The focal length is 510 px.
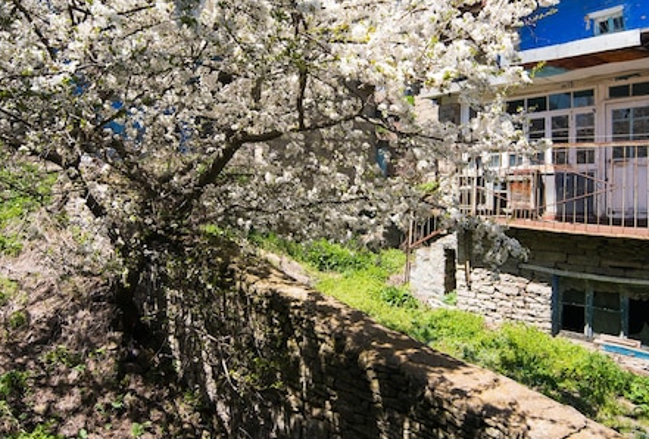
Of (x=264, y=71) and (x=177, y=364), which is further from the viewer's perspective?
(x=177, y=364)

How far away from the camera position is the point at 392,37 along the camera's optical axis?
3.98 meters

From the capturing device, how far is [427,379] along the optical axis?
4.50 m

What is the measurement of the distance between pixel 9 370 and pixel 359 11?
5556mm

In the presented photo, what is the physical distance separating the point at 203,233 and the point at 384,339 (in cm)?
318

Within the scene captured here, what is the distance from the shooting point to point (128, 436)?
19.8 feet

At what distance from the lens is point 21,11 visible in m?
4.63

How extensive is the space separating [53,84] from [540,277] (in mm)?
8775

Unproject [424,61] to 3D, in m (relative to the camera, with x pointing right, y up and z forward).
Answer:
(0.81, 1.28, 4.05)

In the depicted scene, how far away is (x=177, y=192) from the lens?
603 centimetres

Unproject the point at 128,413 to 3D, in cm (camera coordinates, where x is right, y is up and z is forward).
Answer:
(-230, -227, 631)

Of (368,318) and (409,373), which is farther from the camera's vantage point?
(368,318)

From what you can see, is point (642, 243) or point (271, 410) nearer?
point (271, 410)

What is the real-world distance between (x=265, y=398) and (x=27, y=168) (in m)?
3.69

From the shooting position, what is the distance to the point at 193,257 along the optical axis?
6.59m

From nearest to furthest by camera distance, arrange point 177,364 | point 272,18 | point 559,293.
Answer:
point 272,18 < point 177,364 < point 559,293

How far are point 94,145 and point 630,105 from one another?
9396mm

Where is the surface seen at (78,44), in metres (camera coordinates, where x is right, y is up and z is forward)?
(-1.94, 1.38, 4.03)

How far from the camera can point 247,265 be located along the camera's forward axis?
23.6 ft

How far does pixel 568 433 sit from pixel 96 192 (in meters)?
4.77

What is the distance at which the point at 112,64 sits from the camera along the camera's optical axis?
12.6 ft

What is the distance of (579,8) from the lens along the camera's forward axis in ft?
37.3

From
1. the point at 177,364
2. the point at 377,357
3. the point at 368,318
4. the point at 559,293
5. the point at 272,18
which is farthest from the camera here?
the point at 559,293
